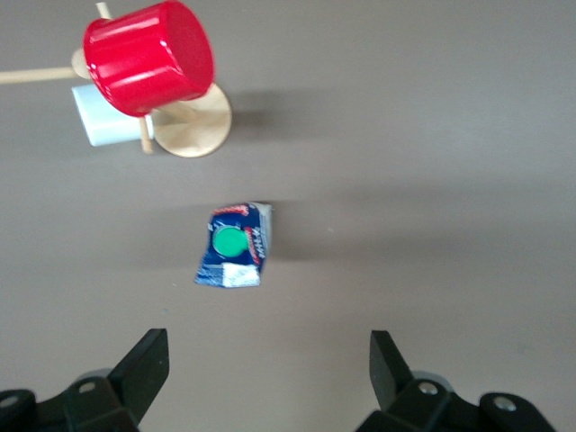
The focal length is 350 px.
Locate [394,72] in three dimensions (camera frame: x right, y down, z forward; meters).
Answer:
(0.161, -0.228, 0.537)

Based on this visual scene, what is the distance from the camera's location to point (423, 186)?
565mm

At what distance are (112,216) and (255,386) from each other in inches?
14.95

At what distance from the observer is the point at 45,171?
549mm

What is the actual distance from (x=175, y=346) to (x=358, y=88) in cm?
52.4

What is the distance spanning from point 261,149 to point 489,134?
0.364 metres

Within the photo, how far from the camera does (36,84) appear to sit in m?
0.528

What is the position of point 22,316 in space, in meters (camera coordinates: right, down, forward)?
(-0.453, 0.163, 0.585)

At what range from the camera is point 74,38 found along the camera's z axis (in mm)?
517

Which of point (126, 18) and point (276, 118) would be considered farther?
point (276, 118)

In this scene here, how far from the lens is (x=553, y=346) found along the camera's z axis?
2.007ft

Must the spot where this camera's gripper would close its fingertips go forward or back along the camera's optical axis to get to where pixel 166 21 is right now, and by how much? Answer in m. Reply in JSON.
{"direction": "forward", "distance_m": 0.070}

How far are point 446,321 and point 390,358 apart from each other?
546 millimetres

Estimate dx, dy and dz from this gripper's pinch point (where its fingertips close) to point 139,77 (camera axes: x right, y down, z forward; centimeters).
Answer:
(-9.8, -16.4, 8.5)

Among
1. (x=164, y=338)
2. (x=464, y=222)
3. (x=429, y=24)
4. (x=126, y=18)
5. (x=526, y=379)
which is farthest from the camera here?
(x=526, y=379)

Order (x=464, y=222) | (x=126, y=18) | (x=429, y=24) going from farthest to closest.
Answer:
(x=464, y=222) > (x=429, y=24) > (x=126, y=18)

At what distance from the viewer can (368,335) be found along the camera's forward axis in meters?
0.602

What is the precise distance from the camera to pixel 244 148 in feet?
1.806

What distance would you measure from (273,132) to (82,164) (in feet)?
1.006

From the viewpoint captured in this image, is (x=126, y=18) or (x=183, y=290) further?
(x=183, y=290)

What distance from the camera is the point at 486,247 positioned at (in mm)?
582

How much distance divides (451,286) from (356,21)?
455mm

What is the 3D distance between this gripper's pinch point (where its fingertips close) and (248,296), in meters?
0.433

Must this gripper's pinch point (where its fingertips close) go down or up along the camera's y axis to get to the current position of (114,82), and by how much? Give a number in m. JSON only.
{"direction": "up", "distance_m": 0.162}

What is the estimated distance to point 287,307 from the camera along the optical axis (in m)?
0.592

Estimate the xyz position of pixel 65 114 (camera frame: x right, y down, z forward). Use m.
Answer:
(-0.350, -0.163, 0.536)

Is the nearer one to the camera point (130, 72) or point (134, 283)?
point (130, 72)
